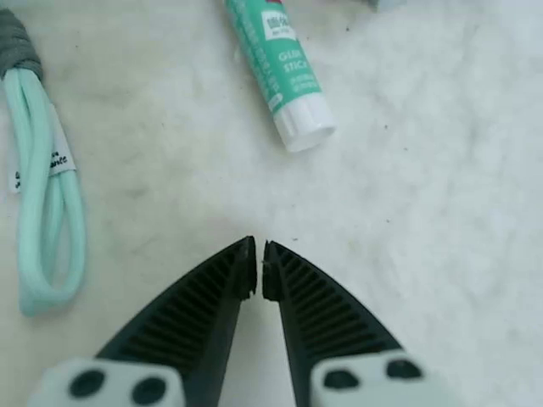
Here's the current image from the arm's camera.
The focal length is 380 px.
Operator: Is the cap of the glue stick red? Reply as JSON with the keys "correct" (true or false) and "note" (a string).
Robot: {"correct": false, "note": "The cap of the glue stick is white, not red."}
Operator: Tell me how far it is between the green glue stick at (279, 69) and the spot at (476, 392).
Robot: 14.8 cm
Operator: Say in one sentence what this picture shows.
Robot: A gripper with two black fingers is over a pale surface where a green and white glue stick and a looped mint cord are lying.
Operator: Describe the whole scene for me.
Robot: A pale, slightly speckled surface is seen from above, with the black fingers of a gripper reaching in from the bottom. A green glue stick with a white cap lies near the top, and a looped mint-coloured cord with a grey wrapped end and a white tag lies on the left. Part of another item just shows at the top edge.
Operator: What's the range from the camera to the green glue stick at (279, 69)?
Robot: 14.9 cm
